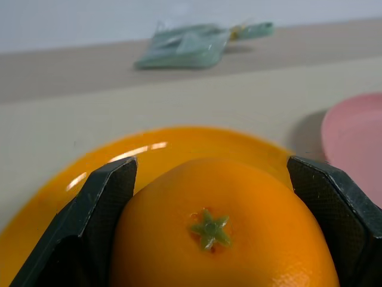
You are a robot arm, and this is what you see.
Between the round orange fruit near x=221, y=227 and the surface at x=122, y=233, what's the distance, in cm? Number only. 3.0
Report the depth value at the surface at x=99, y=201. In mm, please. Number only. 67
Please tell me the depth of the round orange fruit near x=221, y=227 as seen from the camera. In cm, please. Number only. 6.4
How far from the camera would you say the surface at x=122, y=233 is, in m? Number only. 0.070
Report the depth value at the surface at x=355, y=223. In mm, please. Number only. 62
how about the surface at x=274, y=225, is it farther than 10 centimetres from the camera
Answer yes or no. No.
